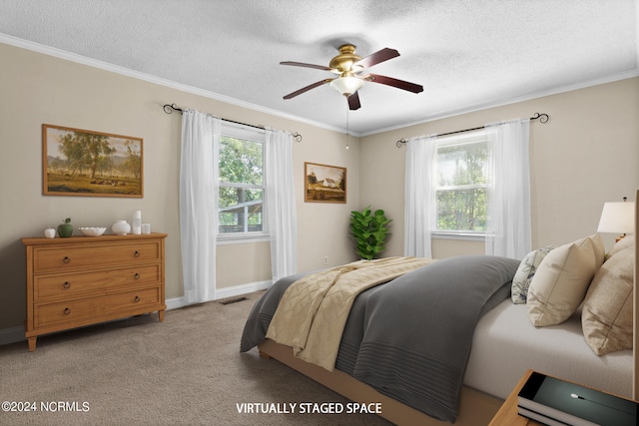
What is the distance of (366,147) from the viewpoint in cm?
612

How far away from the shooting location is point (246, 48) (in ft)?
9.99

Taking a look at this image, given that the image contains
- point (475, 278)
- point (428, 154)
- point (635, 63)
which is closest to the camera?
point (475, 278)

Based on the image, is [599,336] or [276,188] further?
[276,188]

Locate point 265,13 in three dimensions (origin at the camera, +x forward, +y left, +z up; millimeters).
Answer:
(2518, 423, 1552)

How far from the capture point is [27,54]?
2957 millimetres

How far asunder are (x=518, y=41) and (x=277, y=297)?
3056 mm

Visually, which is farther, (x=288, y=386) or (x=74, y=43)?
(x=74, y=43)

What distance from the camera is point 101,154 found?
3.34m

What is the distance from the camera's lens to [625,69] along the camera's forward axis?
3457 millimetres

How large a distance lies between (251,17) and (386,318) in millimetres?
2449

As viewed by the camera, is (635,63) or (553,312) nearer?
(553,312)

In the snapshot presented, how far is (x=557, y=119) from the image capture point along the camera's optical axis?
13.0ft

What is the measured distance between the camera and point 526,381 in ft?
3.32

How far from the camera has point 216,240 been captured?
421 centimetres

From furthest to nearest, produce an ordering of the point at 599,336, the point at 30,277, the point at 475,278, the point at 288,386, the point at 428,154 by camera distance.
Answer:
the point at 428,154 → the point at 30,277 → the point at 288,386 → the point at 475,278 → the point at 599,336

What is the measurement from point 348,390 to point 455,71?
10.9ft

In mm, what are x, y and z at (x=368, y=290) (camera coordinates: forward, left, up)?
(2043, -312, -491)

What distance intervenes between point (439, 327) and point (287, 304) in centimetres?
109

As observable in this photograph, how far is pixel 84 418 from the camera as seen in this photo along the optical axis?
5.85 feet

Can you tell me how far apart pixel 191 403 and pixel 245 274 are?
270 cm

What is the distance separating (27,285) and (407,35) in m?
3.78

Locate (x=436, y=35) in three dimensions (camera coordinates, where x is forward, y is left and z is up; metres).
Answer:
(2.83, -1.02, 1.55)
